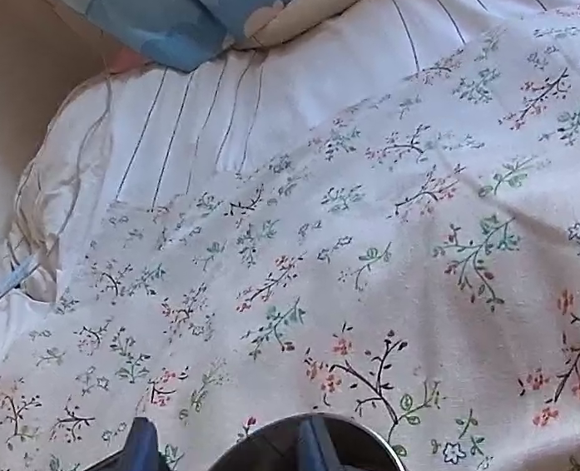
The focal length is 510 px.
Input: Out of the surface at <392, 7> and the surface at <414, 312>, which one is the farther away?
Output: the surface at <392, 7>
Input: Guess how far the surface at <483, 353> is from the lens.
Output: approximately 20.0 cm
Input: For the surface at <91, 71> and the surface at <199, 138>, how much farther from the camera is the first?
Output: approximately 46.8 cm
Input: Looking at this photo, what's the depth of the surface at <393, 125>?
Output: approximately 41.8 cm
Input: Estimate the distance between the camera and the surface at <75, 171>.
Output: approximately 72.4 cm
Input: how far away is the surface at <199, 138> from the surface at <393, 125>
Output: approximately 34.9 cm
